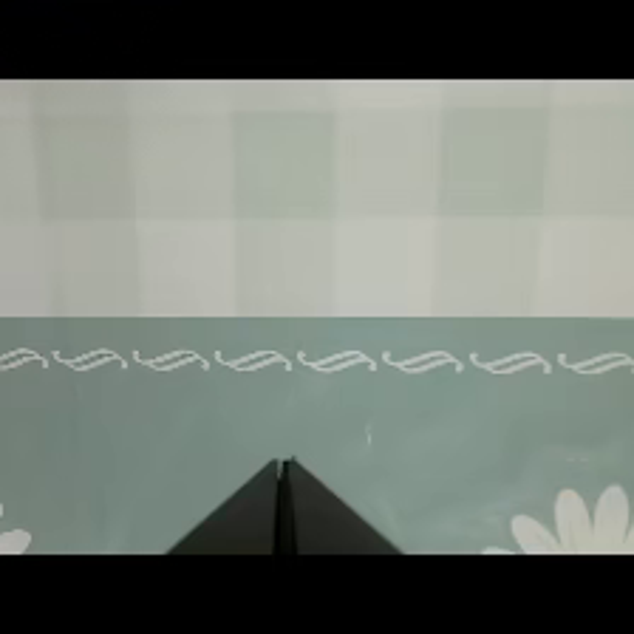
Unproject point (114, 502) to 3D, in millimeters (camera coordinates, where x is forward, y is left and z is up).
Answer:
(307, 76, -71)

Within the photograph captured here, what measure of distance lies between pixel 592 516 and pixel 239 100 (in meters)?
0.24

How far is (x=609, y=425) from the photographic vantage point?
281 millimetres

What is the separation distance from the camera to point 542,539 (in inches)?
11.70

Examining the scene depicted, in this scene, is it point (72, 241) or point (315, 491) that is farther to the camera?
point (72, 241)

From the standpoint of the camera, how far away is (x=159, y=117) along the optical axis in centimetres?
26.2

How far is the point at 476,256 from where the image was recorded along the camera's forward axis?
10.56 inches

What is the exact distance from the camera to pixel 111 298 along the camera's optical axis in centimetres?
28.2

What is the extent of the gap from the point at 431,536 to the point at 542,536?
0.162 feet

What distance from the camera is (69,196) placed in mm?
272

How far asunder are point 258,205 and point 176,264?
4.3 cm

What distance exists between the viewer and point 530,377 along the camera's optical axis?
27.8 cm

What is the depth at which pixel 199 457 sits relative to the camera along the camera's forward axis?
0.979 feet

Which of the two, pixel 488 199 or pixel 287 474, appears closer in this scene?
pixel 287 474

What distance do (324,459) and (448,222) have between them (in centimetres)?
11.7

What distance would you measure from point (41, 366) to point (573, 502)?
9.72 inches

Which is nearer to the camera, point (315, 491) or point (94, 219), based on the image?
point (315, 491)

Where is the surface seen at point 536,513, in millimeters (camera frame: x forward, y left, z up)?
(294, -118, -73)

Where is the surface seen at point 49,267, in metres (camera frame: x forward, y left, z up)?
(0.281, 0.098, 0.037)

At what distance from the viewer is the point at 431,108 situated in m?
0.26

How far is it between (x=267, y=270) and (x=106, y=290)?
7.1 cm
